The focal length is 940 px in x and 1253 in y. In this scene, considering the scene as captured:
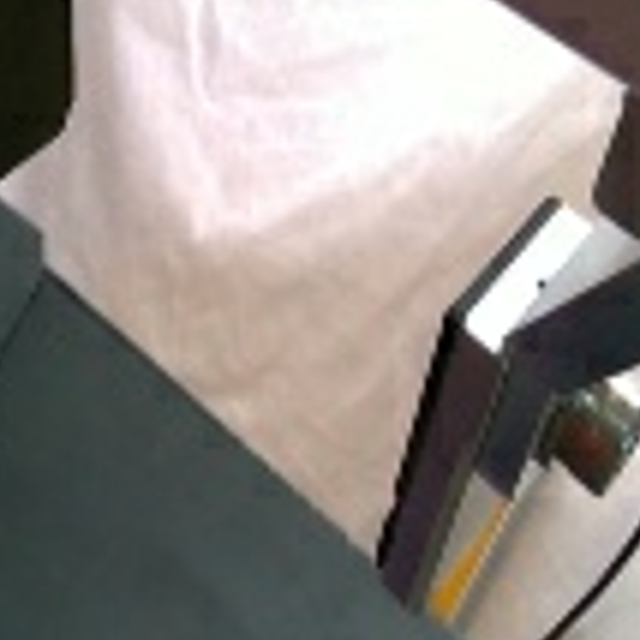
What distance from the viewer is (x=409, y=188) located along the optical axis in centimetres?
66.5

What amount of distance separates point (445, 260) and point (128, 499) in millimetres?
246

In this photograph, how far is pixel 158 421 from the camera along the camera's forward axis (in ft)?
1.845

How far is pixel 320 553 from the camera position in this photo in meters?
0.515

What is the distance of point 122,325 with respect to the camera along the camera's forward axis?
0.724m

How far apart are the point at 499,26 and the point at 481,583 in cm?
27.5

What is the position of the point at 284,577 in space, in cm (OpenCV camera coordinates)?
(-1.9, 10.3, 50.1)

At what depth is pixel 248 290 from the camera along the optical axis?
0.693 m

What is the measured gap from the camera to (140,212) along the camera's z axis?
0.747 m

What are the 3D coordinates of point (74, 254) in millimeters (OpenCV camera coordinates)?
(-200, -42, 762)

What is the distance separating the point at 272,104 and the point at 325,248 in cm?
10.5

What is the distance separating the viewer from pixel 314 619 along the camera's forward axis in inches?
19.15

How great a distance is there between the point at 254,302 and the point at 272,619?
0.798 ft

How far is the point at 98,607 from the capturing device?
46.8 cm

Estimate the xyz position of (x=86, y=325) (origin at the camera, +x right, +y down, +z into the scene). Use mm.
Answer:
(-154, 2, 612)

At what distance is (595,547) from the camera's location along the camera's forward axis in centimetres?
59.0

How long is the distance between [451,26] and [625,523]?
27.5cm

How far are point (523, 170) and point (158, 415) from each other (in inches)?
10.17
